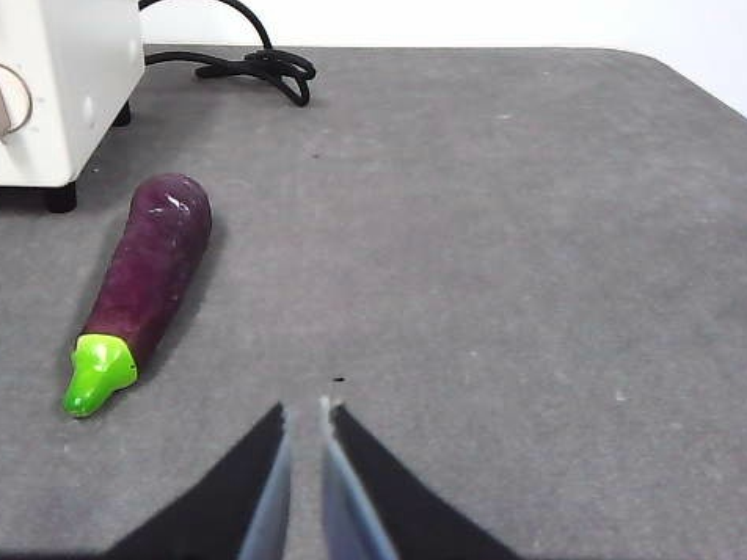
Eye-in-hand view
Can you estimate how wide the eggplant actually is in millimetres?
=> 34mm
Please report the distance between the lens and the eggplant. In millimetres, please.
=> 314mm
